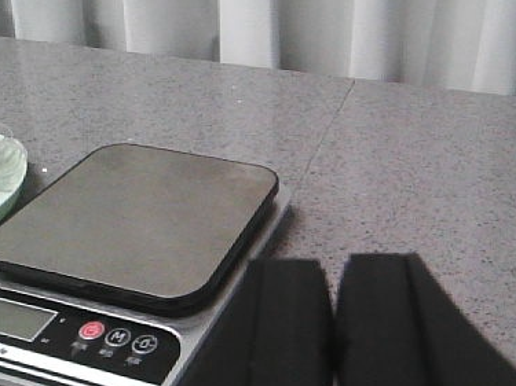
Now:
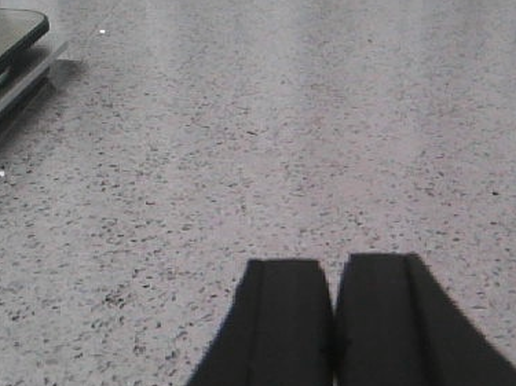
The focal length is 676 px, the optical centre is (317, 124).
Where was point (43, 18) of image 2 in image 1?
[275, 178]
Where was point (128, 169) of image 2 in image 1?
hidden
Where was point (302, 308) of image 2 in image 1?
on the gripper
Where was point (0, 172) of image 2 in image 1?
hidden
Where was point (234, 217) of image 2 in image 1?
out of view
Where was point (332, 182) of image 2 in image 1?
out of view
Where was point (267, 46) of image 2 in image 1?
[467, 205]
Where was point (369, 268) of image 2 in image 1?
on the gripper
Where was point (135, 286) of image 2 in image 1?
out of view
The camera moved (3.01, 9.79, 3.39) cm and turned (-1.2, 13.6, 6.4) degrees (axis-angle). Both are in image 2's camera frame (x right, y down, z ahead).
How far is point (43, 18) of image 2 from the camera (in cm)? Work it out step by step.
Same point in image 1: (275, 178)
Lens distortion: small
Corrected for the turn = (275, 178) rotated by (1.2, -13.6, -6.4) degrees = (115, 180)
Shift in y = 180 - 18 = 162 px
Pixels from centre = 180 - 124 = 56 px
Depth = (focal length * move down - pixels from centre * move ahead) / shift = (676 * 9.79 - 56 * 3.39) / 162 = (6618.04 - 189.84) / 162 = 6428.2 / 162 = 39.7 cm
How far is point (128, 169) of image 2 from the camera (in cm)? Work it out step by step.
Same point in image 1: hidden, so can't triangulate
Estimated depth ~ 31.7 cm
